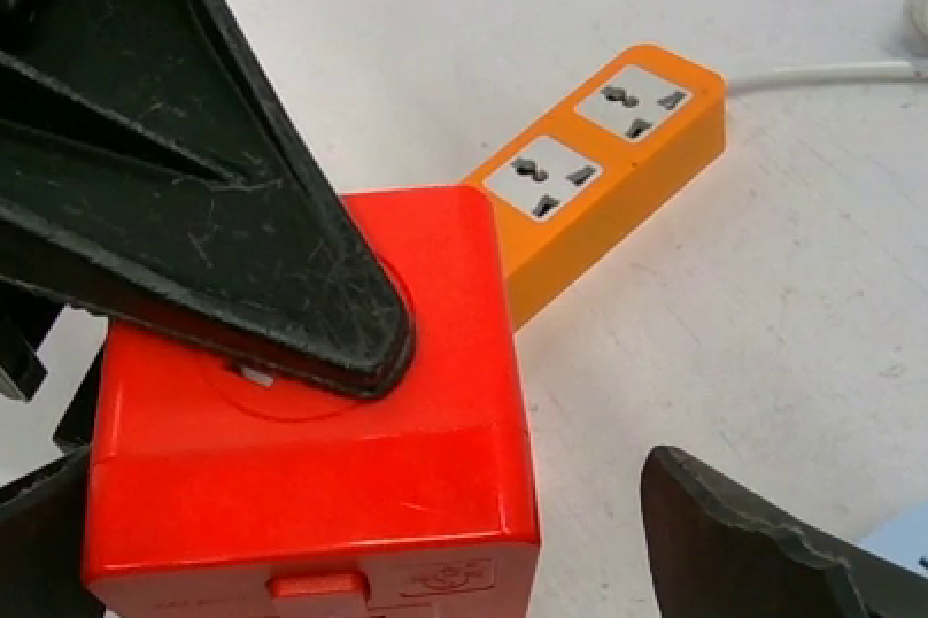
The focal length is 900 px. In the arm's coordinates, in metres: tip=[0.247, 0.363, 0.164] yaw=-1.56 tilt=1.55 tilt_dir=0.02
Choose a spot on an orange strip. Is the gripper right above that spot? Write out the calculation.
Orange strip: at (605, 148)
Where the gripper would land: (383, 467)
Offset right in the image: about 0.051 m
Offset up in the image: about 0.194 m
Image right, in the arm's axes = (cos(yaw), sin(yaw)) = (cos(-1.56), sin(-1.56)) = (0.011, -1.000)
Image up, in the arm's axes = (-sin(yaw), cos(yaw)) = (1.000, 0.011)
Move = offset right * image right + offset up * image up = 0.051 * (0.011, -1.000) + 0.194 * (1.000, 0.011) = (0.195, -0.049) m
Target = tip + move = (0.247, 0.363) + (0.195, -0.049) = (0.442, 0.314) m
Distance to move = sqrt(0.195^2 + (-0.049)^2) = 0.201 m
Lined up (within 0.02 m)? 0.201 >= 0.02, so no
